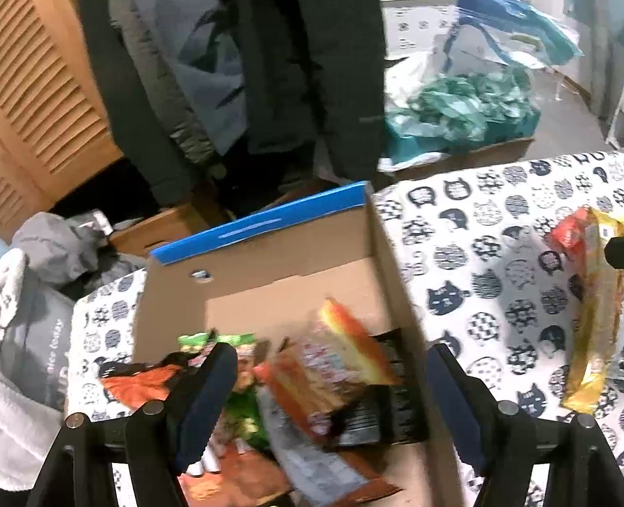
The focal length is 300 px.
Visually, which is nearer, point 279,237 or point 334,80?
point 279,237

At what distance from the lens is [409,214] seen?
0.340m

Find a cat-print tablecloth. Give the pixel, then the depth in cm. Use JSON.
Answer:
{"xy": [487, 249], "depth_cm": 30.4}

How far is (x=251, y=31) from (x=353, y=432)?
0.569 metres

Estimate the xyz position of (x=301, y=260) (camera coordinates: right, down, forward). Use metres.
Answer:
(-0.012, 0.007, 0.323)

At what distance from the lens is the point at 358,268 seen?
335 millimetres

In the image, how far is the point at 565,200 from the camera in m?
0.312

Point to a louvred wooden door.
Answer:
[14, 98]

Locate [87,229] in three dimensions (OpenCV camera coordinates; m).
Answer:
(-0.617, -0.073, 0.649)

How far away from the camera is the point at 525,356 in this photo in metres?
0.230

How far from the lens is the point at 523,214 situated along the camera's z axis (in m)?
0.319

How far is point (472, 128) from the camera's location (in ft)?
1.246

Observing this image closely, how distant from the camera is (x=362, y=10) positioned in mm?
323

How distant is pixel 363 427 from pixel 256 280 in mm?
207

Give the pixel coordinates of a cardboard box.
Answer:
(394,273)

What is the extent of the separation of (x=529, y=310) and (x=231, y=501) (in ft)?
1.092

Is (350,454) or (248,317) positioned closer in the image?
(350,454)

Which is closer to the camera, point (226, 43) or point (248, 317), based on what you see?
point (248, 317)

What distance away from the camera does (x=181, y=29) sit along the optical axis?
34.9 cm

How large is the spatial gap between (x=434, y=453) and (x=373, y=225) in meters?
0.217
